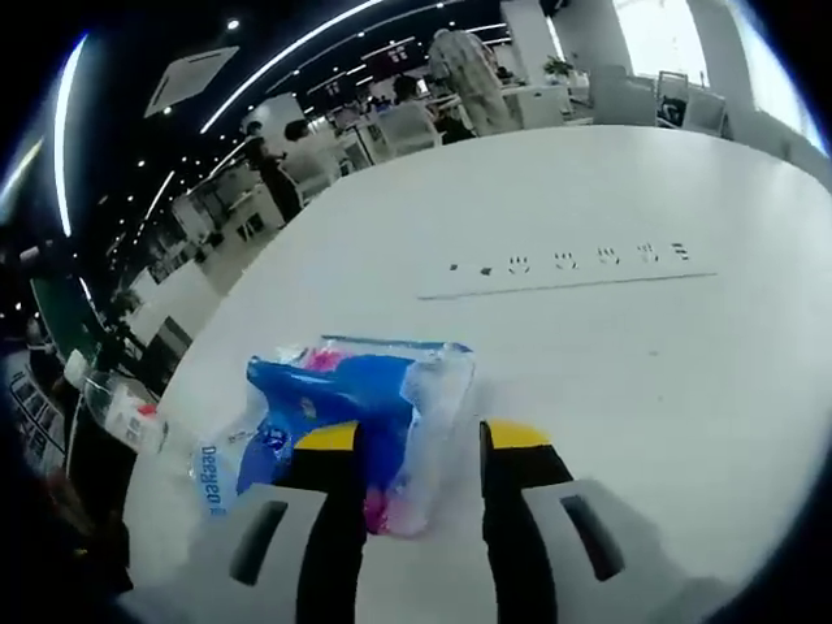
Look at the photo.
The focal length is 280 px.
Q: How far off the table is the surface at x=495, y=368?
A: 0.0 centimeters
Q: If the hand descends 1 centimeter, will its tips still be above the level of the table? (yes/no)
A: yes
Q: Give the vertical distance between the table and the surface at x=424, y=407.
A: 5.6 centimeters
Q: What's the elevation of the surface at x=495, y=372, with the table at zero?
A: 0.0 centimeters
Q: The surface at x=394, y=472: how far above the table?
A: 4.7 centimeters
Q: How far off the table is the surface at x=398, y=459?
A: 4.9 centimeters
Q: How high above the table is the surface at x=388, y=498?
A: 4.2 centimeters
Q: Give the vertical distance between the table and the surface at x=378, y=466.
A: 4.9 centimeters
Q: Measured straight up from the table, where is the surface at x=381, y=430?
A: 5.7 centimeters
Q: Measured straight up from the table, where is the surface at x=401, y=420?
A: 5.9 centimeters
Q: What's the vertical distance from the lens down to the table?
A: 15.4 centimeters
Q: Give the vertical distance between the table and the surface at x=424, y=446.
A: 4.7 centimeters
